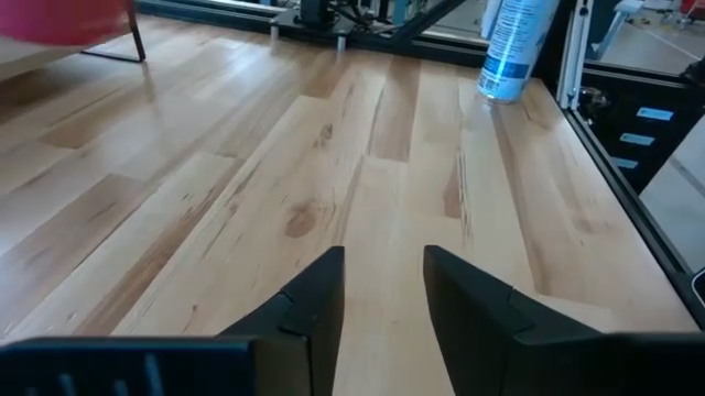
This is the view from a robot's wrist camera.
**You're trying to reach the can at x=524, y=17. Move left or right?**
right

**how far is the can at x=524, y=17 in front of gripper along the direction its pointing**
around 33.9 cm

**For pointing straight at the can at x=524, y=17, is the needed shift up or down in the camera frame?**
up

